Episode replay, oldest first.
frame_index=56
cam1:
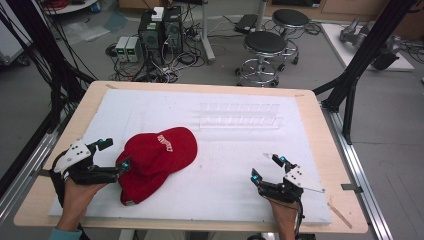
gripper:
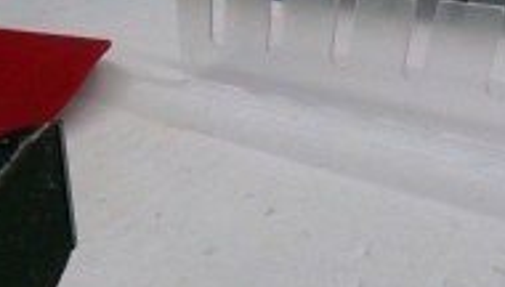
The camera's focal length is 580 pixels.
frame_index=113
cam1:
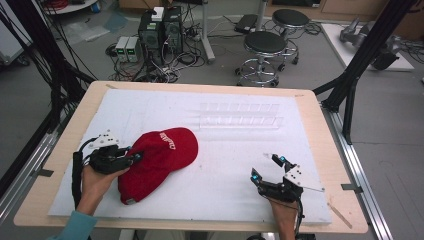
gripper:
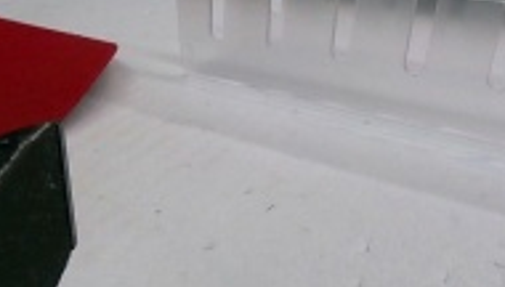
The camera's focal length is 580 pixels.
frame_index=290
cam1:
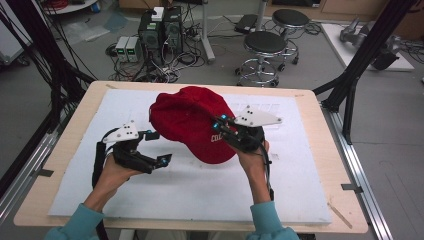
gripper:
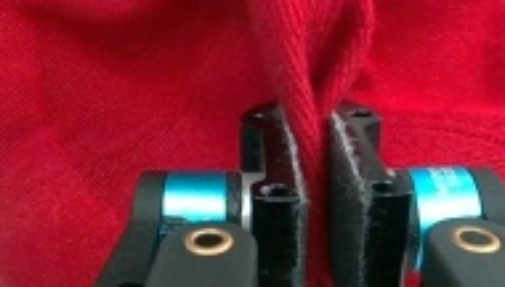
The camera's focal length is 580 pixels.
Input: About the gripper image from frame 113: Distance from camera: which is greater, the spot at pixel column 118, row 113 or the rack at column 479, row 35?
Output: The spot at pixel column 118, row 113.
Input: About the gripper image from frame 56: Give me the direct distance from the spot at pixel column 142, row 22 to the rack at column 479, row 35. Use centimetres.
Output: 30.2 cm.
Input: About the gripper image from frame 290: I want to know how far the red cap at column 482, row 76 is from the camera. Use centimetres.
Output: 13.7 cm.
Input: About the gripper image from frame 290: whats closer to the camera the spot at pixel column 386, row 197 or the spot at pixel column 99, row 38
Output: The spot at pixel column 386, row 197.
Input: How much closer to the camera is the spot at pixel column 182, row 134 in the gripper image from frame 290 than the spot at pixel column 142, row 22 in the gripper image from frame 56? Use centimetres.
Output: 34.5 cm.
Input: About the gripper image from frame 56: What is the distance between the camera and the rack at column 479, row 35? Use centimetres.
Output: 24.9 cm.
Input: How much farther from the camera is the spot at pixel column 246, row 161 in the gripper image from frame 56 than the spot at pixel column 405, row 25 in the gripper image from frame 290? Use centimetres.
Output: 12.4 cm.
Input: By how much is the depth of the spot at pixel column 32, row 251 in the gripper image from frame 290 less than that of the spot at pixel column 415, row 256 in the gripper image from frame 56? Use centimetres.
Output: 8.2 cm.
